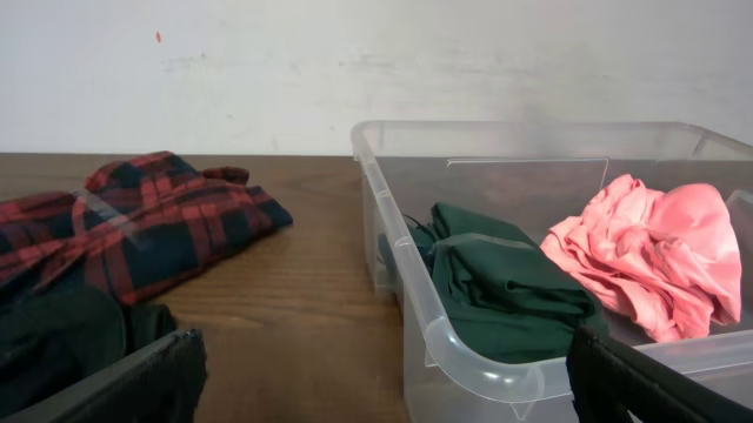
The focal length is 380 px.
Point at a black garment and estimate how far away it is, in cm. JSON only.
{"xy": [68, 333], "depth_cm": 24.0}
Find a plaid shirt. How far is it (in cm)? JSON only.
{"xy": [124, 236], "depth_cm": 32.5}
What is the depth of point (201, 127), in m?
0.57
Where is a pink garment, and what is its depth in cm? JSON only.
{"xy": [650, 252], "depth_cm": 31.7}
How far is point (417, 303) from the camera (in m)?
0.17
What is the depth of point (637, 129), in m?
0.39
